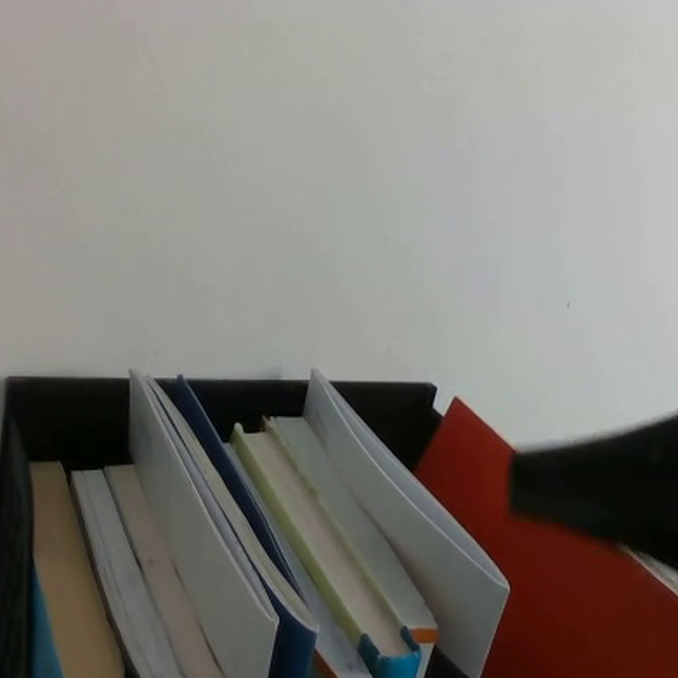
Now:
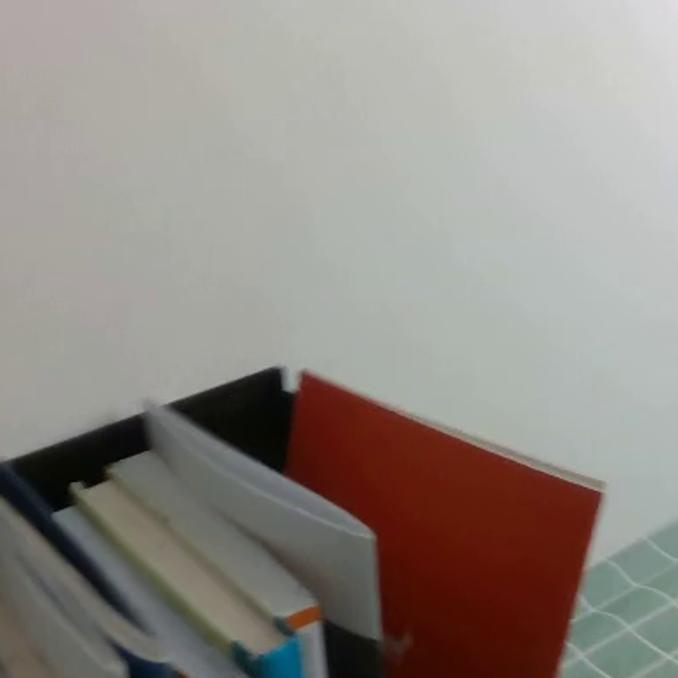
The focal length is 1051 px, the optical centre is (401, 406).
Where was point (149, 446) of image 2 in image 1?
[305, 414]
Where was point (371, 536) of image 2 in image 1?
[507, 588]
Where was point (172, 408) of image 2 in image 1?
[335, 387]
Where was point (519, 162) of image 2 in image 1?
out of view
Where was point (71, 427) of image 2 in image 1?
[248, 371]
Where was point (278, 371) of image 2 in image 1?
[430, 389]
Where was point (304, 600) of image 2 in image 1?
[426, 620]
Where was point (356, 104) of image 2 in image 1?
[606, 183]
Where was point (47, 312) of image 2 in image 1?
[273, 265]
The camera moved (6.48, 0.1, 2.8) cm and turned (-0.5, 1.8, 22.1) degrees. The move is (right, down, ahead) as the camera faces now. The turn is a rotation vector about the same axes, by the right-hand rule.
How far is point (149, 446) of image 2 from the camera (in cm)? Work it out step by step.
Same point in image 1: (305, 414)
Lens distortion: small
Without the rotation = (305, 414) rotated by (0.5, -1.8, -22.1) degrees = (281, 447)
Parallax in x = 281 − 149 = 132 px
Pixels from centre = 281 − 401 = -120 px
Depth = (focal length × move right − pixels from centre × move ahead) / parallax = (1051 × 6.48 − (-120) × 2.8) / 132 = (6810.48 − (-336)) / 132 = 7146.48 / 132 = 54.1 cm
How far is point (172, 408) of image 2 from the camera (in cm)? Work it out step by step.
Same point in image 1: (335, 387)
Lens distortion: small
Without the rotation = (335, 387) rotated by (0.5, -1.8, -22.1) degrees = (299, 411)
Parallax in x = 299 − 172 = 127 px
Pixels from centre = 299 − 401 = -102 px
Depth = (focal length × move right − pixels from centre × move ahead) / parallax = (1051 × 6.48 − (-102) × 2.8) / 127 = (6810.48 − (-285.6)) / 127 = 7096.08 / 127 = 55.9 cm
